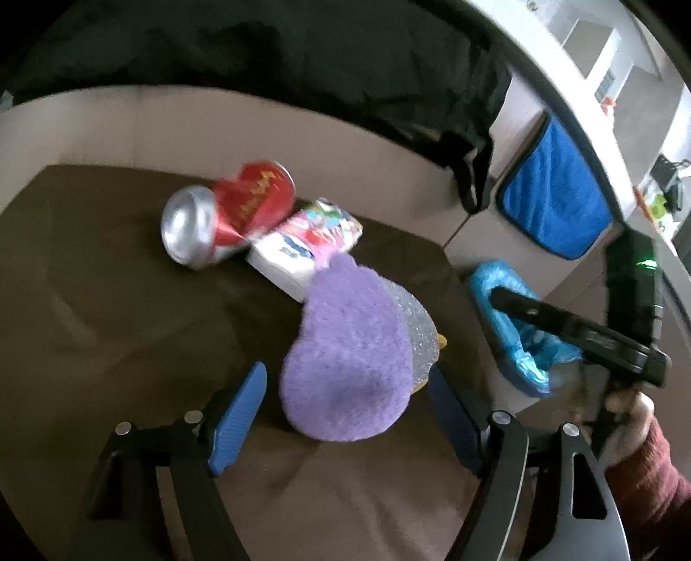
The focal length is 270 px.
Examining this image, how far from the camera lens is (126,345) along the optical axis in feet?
0.397

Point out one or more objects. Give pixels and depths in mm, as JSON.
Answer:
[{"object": "carton", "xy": [307, 250], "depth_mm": 208}, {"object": "red can", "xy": [229, 216], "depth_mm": 168}]

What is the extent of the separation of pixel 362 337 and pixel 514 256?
1.348 ft

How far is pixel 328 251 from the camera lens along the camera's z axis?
0.722 feet

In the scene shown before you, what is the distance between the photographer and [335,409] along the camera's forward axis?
12.7cm

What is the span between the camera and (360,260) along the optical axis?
0.883 feet

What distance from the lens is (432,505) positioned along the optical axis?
0.135 m

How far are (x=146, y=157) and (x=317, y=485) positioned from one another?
352 millimetres

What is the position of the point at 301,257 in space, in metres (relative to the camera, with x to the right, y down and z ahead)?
(-0.034, -0.026, 0.201)

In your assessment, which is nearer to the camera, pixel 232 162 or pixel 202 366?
pixel 202 366

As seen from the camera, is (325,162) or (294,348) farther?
(325,162)

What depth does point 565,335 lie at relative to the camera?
0.125 m

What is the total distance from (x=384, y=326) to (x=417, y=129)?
0.713 ft

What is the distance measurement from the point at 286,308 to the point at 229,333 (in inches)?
1.91

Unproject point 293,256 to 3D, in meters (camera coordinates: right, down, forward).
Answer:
(-0.039, -0.026, 0.197)

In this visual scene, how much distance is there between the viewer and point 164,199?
0.207 metres

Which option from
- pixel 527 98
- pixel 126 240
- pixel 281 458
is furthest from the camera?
pixel 527 98

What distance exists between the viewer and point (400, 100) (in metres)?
0.209
